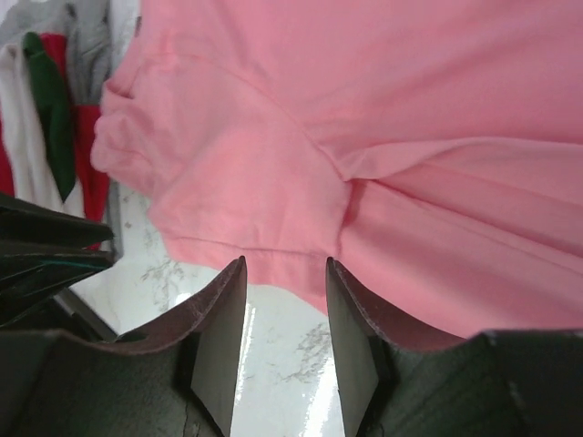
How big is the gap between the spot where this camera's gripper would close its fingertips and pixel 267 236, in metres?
0.099

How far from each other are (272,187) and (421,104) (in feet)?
0.344

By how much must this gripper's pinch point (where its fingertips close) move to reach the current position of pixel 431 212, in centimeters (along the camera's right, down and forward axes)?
(7.3, -2.4, 3.0)

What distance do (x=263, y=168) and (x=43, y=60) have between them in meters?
0.211

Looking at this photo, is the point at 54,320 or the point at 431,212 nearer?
the point at 431,212

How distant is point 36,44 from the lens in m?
0.304

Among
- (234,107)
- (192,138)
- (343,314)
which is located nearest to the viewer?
(343,314)

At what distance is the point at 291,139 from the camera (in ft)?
0.731

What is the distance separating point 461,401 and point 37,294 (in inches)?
10.44

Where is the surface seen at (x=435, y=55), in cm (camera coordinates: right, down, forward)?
(6.9, -7.7, 16.7)

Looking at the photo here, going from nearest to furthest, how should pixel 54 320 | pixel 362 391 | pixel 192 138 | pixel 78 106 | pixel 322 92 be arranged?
1. pixel 362 391
2. pixel 322 92
3. pixel 192 138
4. pixel 78 106
5. pixel 54 320

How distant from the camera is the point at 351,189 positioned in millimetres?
204

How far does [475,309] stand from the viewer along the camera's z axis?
174 millimetres

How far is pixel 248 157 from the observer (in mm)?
246

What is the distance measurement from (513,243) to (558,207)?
23 mm

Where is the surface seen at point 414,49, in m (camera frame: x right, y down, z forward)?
(0.060, -0.083, 0.172)

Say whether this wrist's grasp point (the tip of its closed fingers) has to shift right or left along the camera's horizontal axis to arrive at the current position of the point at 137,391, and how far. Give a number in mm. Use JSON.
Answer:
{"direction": "left", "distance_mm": 20}

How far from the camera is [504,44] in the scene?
0.151m

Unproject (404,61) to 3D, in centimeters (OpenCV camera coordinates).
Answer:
(5.7, -7.8, 17.5)

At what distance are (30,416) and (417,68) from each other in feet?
0.618

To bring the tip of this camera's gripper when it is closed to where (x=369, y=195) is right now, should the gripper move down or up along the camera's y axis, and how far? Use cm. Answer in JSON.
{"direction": "up", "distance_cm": 3.4}

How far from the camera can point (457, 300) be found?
0.584ft

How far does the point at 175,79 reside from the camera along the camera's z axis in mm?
279

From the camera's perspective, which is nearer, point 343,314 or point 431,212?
point 343,314

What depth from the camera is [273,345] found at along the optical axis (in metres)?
0.259

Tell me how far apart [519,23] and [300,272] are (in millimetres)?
170

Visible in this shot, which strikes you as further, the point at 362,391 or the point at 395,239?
the point at 395,239
